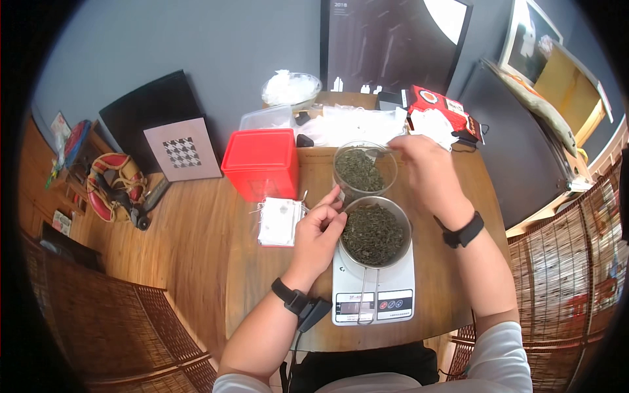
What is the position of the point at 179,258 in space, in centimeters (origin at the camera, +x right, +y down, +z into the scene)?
(-89.6, 39.2, 93.1)

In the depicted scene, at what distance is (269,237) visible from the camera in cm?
36.1

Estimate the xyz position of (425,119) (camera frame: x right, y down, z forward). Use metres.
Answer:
(0.247, -0.191, 0.446)

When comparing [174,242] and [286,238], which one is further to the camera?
[174,242]

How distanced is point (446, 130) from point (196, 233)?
1316mm

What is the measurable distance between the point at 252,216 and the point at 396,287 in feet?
1.022

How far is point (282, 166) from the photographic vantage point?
0.318 meters

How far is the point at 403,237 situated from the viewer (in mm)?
317

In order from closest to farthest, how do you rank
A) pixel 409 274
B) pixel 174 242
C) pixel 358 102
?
pixel 409 274, pixel 358 102, pixel 174 242

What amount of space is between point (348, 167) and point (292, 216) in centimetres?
14.0

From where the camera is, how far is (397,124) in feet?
1.473

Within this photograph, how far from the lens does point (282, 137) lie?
34.4cm

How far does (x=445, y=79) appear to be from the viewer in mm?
756

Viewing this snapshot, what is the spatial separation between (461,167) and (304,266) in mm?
483

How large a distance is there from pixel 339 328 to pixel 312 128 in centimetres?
42.2

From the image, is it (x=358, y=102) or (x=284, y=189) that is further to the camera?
(x=358, y=102)

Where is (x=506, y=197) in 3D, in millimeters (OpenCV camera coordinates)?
(961, 18, 767)

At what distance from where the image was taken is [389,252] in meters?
0.303

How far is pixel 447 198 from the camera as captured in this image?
0.231 meters

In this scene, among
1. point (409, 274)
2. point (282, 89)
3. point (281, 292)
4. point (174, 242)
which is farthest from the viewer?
point (174, 242)

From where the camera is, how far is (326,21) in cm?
58.5

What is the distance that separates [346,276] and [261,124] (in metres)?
0.386
